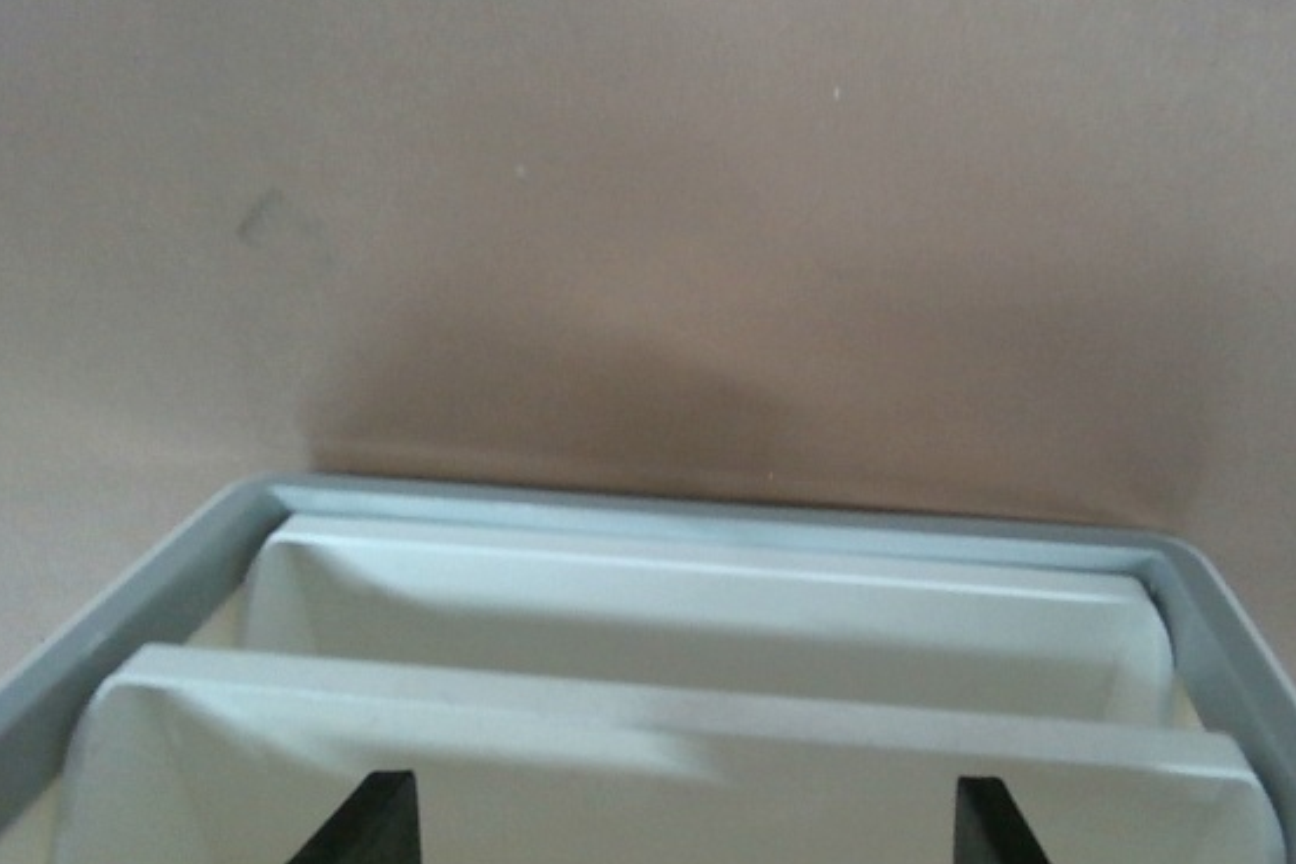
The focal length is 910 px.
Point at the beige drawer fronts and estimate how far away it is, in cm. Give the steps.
Pixel: (670, 731)
Edges: (67, 764), (1284, 863)
Span in the image = sqrt((1284 - 67)^2 + (863 - 764)^2) = 1221 px
Real span: about 25.3 cm
Distance from the camera = focal length * real span / span in the image = 910 * 25.3 / 1221 = 18.9 cm
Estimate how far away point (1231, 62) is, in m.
0.201
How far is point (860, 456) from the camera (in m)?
0.260
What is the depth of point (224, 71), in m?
0.225
